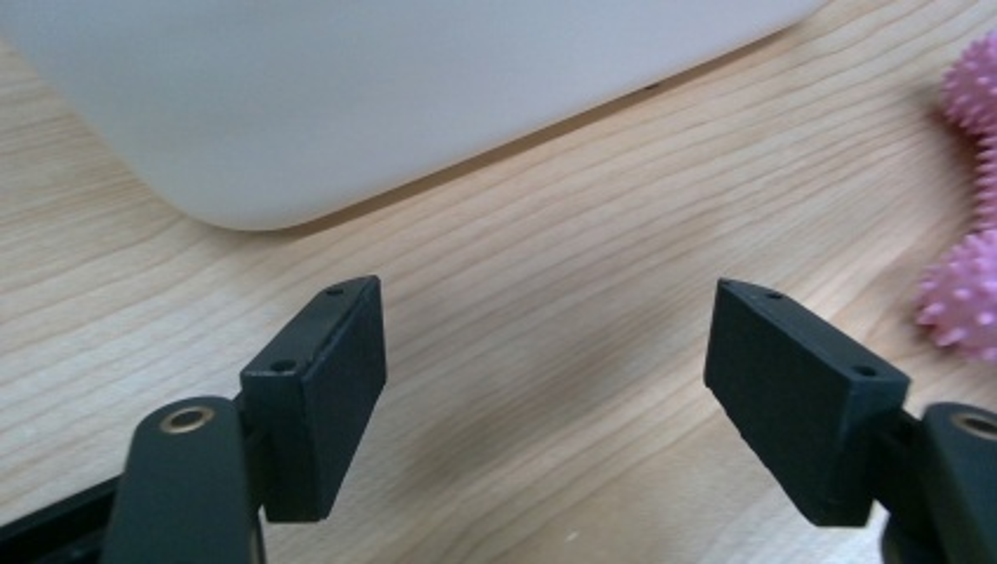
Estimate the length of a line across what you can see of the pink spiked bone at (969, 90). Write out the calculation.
Physical size ≈ 2.7 cm
Edge pixels: (969, 45), (969, 132)
Apparent size = 132 - 45 = 87 px
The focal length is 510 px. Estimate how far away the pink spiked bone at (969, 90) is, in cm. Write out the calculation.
Depth = focal length × physical size / apparent size = 510 × 2.7 / 87 = 15.8 cm
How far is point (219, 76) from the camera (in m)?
0.094
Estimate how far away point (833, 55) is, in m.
0.193
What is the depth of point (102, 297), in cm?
13.2
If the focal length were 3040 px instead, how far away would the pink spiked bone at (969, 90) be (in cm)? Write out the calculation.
Depth = focal length × physical size / apparent size = 3040 × 2.7 / 87 = 94.3 cm
